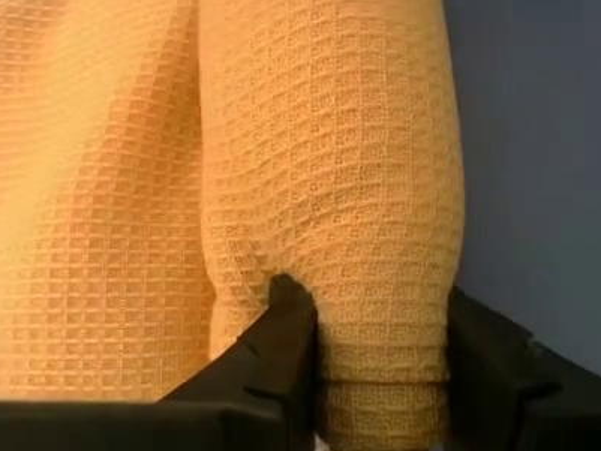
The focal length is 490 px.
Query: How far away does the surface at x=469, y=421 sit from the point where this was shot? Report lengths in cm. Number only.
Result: 7.7
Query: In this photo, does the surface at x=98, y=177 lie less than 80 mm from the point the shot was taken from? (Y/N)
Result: N
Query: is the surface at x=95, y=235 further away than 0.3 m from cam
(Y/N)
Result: N
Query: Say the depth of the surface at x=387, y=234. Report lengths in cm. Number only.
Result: 8.6
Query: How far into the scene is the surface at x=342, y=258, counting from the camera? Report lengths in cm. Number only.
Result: 8.7
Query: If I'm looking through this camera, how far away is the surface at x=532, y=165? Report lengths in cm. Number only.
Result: 11.3
